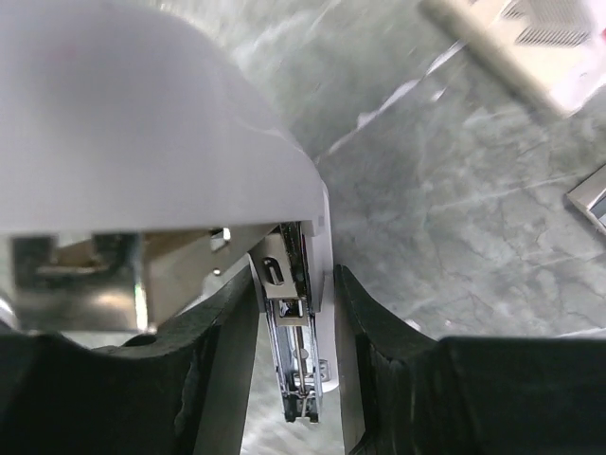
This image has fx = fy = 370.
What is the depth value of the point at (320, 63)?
About 118 mm from the camera.
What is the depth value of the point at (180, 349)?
About 66 mm from the camera.
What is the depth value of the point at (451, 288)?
About 154 mm from the camera.
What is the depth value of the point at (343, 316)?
About 110 mm from the camera.
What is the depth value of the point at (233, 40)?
About 116 mm from the camera.
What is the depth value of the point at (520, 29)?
About 97 mm from the camera.
